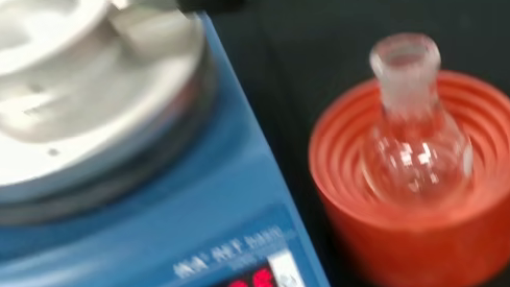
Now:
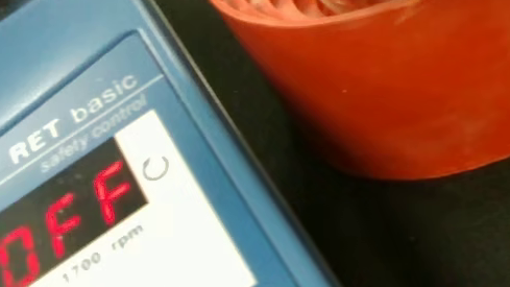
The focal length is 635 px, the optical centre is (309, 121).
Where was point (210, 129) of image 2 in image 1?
[315, 270]
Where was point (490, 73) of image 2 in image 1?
[445, 260]
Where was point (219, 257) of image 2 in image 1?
out of view
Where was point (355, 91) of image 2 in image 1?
[378, 251]
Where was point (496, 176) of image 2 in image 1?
out of view
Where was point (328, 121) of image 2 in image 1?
[358, 254]
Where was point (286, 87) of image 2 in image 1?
[341, 232]
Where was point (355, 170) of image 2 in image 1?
[363, 277]
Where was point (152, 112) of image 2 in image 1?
[288, 251]
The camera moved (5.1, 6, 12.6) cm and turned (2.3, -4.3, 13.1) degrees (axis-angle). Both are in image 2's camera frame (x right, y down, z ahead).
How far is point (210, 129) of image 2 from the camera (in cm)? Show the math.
In image 1: (315, 270)
Lens distortion: small
Without the rotation = (315, 270) rotated by (-2.3, 4.3, -13.1) degrees = (400, 287)
Shift in x = 400 - 210 = 190 px
Pixels from centre = 400 - 309 = 91 px
Depth = (focal length · move right - pixels from centre · move ahead) / shift = (635 · 5.1 - 91 · 12.6) / 190 = (3238.5 - 1146.6) / 190 = 2091.9 / 190 = 11.0 cm
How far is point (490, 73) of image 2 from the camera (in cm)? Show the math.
In image 1: (445, 260)
Lens distortion: small
Without the rotation = (445, 260) rotated by (-2.3, 4.3, -13.1) degrees = (529, 249)
Shift in y = 249 - 73 = 176 px
Pixels from centre = 249 - 121 = 128 px
Depth = (focal length · move down - pixels from centre · move ahead) / shift = (635 · 6 - 128 · 12.6) / 176 = (3810 - 1612.8) / 176 = 2197.2 / 176 = 12.5 cm
